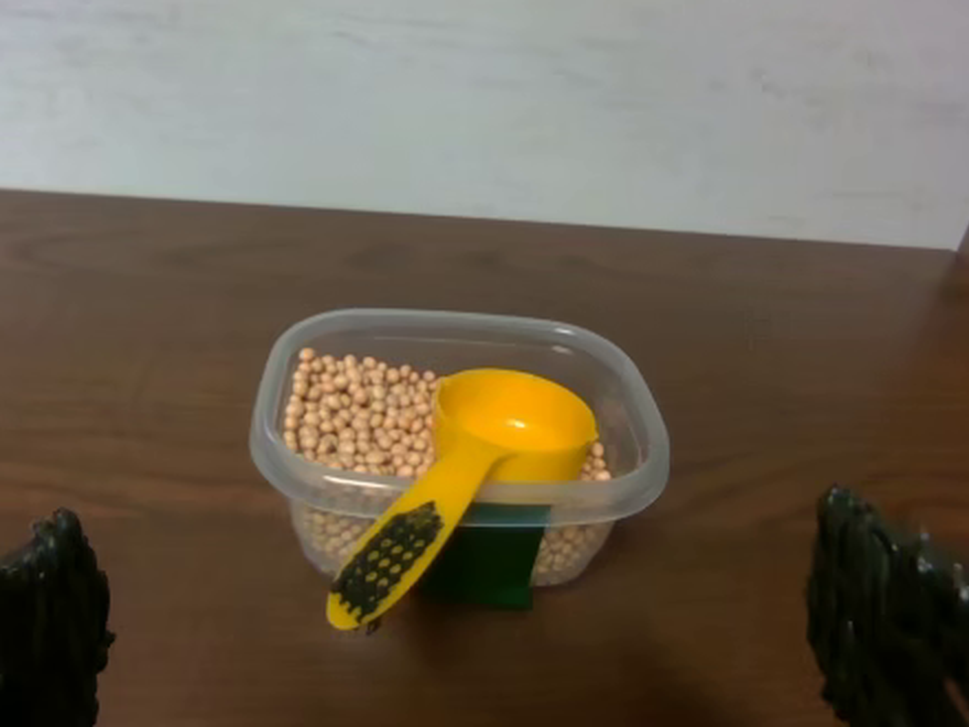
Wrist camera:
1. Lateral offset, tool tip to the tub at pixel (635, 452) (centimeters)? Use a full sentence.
Relative to the jaws, the side-to-side position of the tub at pixel (635, 452) is 7.7 cm right.
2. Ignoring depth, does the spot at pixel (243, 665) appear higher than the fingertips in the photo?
No.
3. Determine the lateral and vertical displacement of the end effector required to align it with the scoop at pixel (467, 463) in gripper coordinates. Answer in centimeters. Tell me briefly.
Shift 1.0 cm right and 7.5 cm down.
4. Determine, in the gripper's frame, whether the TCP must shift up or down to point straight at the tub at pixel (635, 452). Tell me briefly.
Shift down.
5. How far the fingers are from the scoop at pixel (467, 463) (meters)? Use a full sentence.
The distance separating the scoop at pixel (467, 463) from the fingertips is 0.154 m.
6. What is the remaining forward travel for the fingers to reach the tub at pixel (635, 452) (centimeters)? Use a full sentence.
The approach-axis offset between the TCP and the tub at pixel (635, 452) is 16.6 cm.
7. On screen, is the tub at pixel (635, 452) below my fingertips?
No.
